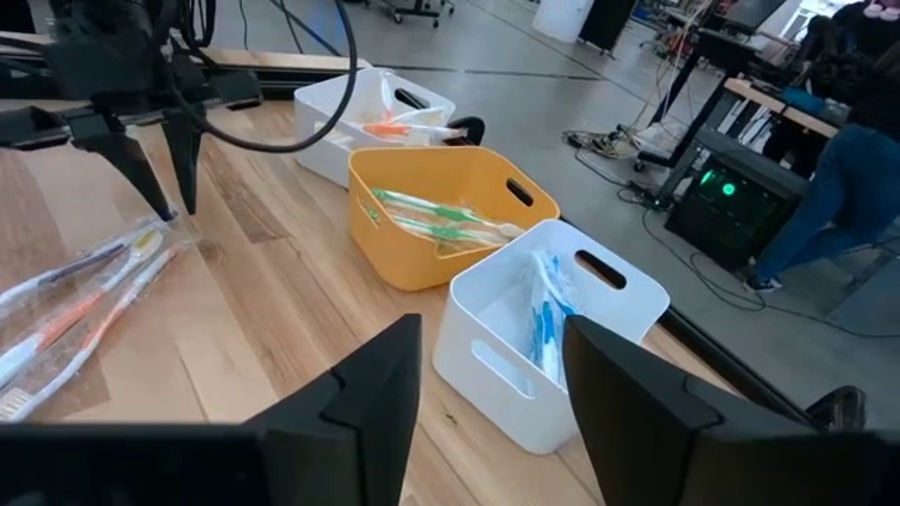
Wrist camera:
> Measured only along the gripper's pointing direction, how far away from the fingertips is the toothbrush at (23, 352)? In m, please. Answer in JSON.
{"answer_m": 0.147}
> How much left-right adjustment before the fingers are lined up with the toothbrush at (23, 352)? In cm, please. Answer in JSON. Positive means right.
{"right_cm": -27.8}
